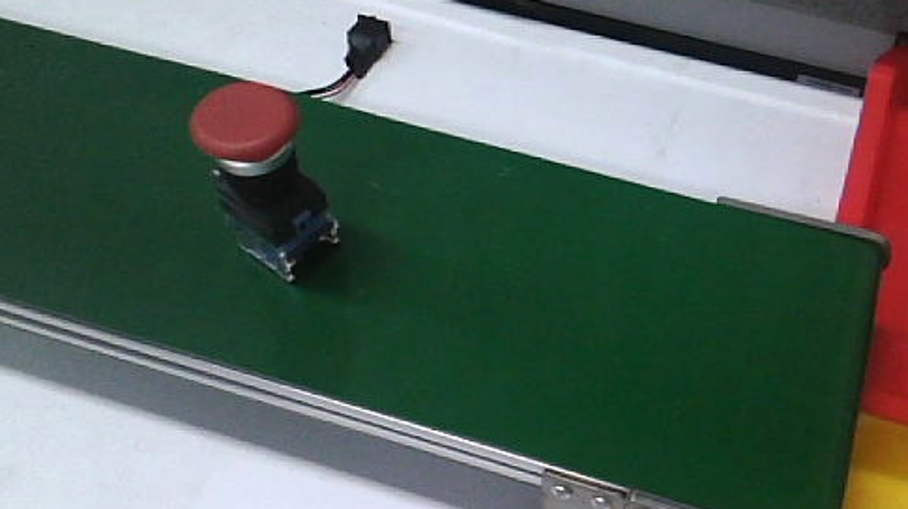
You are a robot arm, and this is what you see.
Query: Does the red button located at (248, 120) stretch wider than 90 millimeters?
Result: Nope.
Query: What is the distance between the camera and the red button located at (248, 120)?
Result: 13.1 inches.
